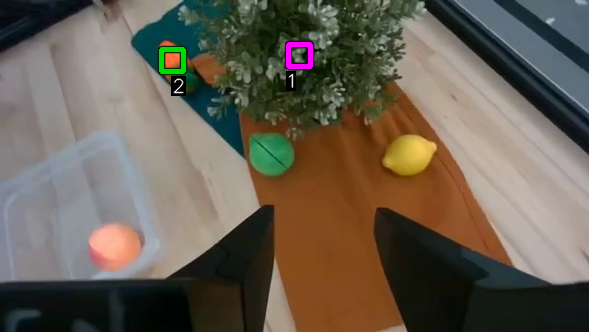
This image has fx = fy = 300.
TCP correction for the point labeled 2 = left by 0.176 m / up by 0.052 m
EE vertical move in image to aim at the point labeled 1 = up
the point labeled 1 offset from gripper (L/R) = left by 0.005 m
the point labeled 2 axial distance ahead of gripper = 0.341 m
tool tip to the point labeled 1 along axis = 0.123 m
